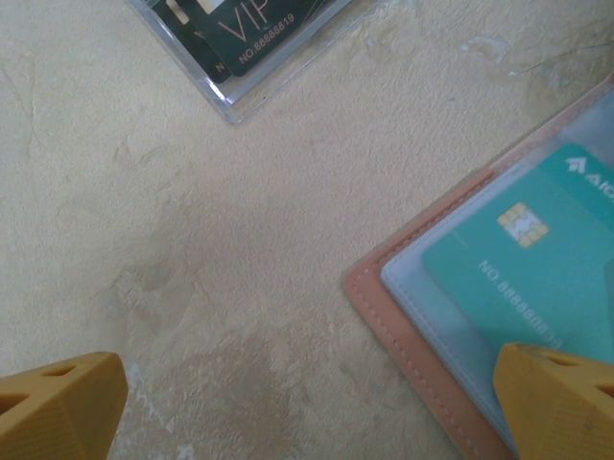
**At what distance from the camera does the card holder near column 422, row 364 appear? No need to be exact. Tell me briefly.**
Around 11 centimeters.

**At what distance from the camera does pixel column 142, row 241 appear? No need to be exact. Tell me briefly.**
14 centimeters, roughly.

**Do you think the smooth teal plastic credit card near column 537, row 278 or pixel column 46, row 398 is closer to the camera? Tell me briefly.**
Going with pixel column 46, row 398.

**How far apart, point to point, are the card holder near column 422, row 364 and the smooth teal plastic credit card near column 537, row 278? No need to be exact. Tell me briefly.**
Around 4 centimeters.

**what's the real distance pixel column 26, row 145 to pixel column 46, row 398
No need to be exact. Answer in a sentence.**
That's roughly 15 centimeters.

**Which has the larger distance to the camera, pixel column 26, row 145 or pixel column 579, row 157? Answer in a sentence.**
Pixel column 26, row 145 is further.

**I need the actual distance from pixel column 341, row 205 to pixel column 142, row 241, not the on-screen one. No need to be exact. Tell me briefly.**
Best guess: 8 centimeters.

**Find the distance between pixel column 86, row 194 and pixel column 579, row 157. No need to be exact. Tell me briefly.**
Roughly 18 centimeters.

